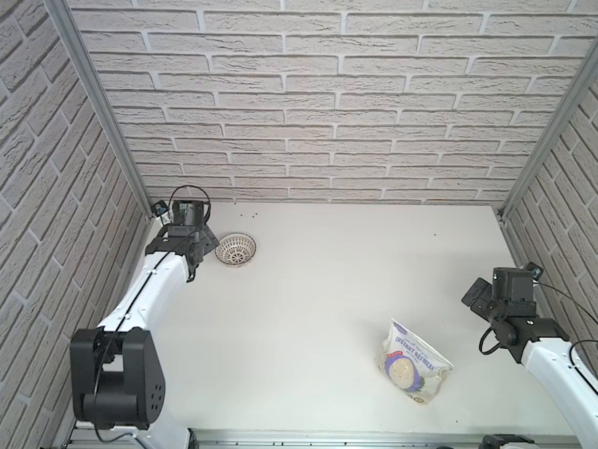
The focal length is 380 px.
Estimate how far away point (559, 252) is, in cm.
100.7
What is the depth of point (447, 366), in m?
0.707
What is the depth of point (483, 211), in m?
1.238
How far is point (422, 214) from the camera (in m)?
1.239
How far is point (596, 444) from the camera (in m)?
0.436
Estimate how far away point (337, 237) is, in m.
1.170
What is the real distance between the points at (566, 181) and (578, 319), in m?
0.356
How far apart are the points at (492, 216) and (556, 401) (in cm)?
81.2
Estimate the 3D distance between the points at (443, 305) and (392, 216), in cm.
33.4
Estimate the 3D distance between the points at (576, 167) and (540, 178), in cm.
15.5
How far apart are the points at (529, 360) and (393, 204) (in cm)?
75.3
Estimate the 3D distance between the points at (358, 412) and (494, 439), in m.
0.283
